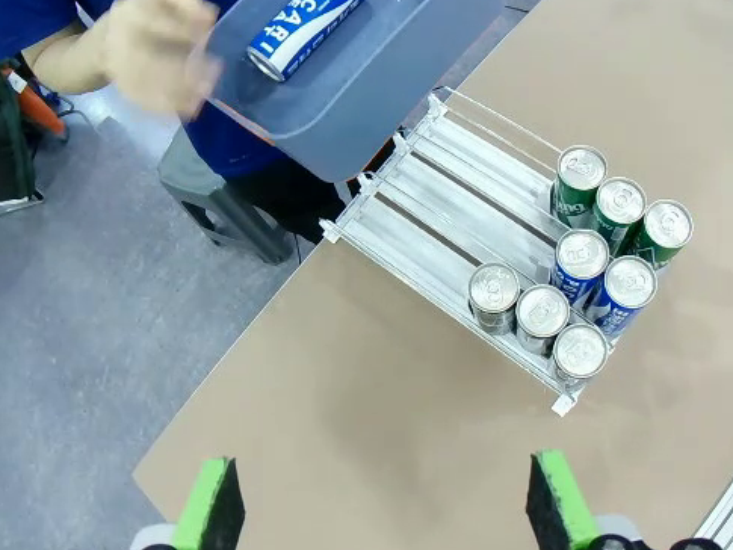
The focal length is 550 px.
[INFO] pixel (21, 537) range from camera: 1.640 meters
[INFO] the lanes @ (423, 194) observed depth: 0.697 meters
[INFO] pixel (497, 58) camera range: 0.739 meters
